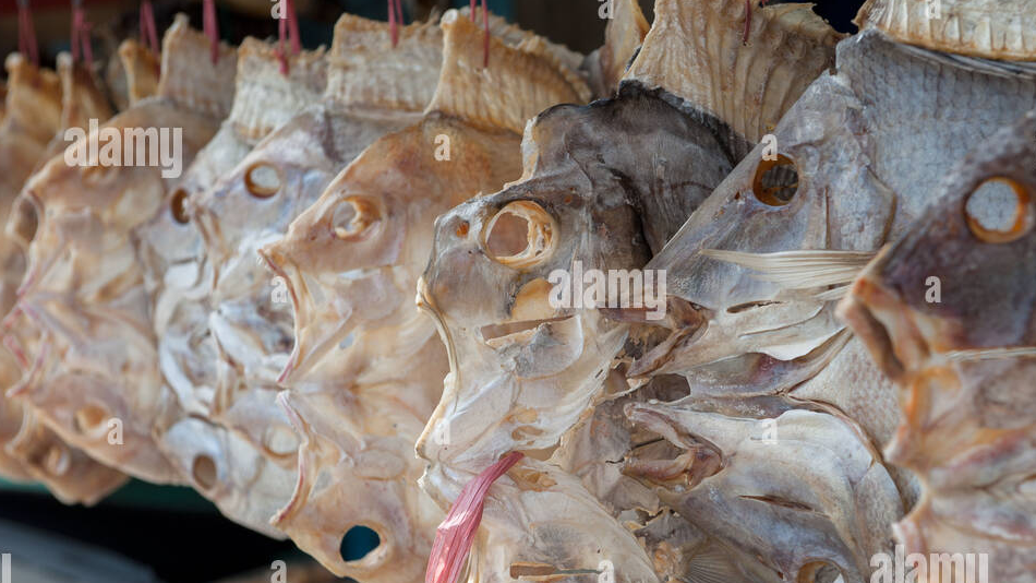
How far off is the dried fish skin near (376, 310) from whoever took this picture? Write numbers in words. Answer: Ninety-four centimetres
